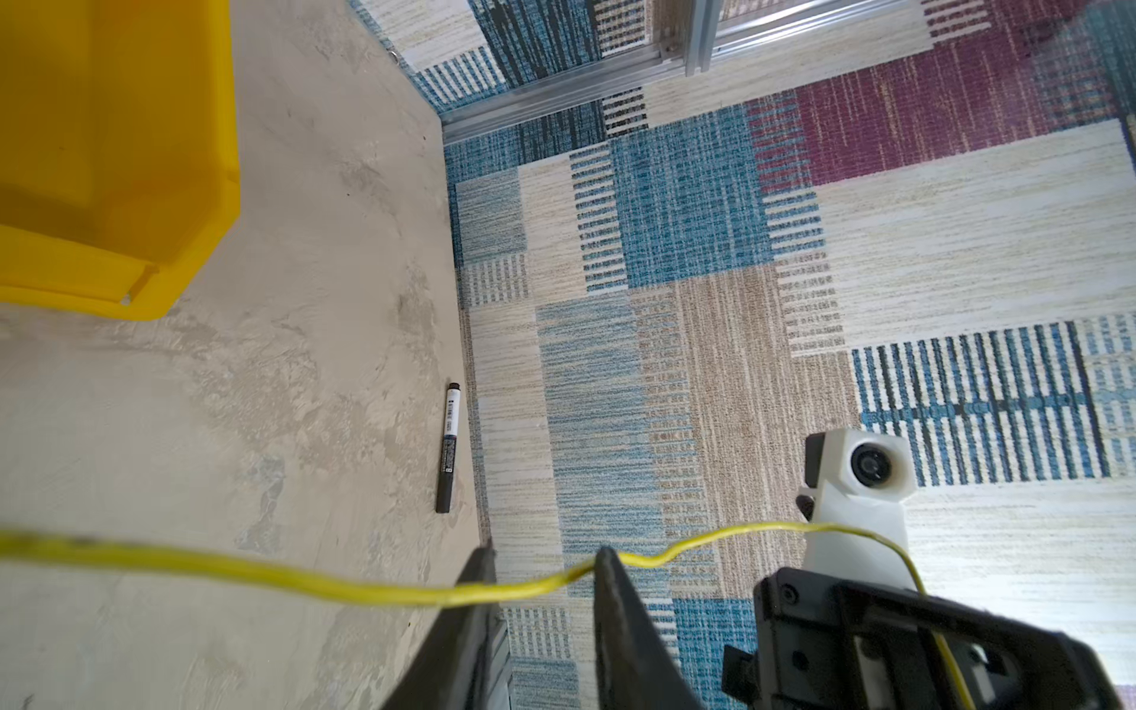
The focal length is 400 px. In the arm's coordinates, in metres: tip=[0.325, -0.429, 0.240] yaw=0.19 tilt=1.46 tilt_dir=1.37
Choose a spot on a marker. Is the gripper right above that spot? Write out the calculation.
Marker: pixel (455, 388)
Spot straight below the gripper: left of the picture
Gap right in the picture ≈ 0.281 m
Gap up in the picture ≈ 0.271 m
Picture right, in the arm's axes = (cos(yaw), sin(yaw)) = (cos(0.19), sin(0.19)) = (0.982, 0.189)
Picture up, in the arm's axes = (-sin(yaw), cos(yaw)) = (-0.189, 0.982)
Move = gap right × picture right + gap up × picture up = 0.281 × (0.982, 0.189) + 0.271 × (-0.189, 0.982) = (0.225, 0.319) m
New position = tip + move = (0.325, -0.429) + (0.225, 0.319) = (0.550, -0.110) m
Length of the move = √(0.225² + 0.319²) = 0.390 m
Lined up (within 0.02 m)? 0.390 ≥ 0.02, so no
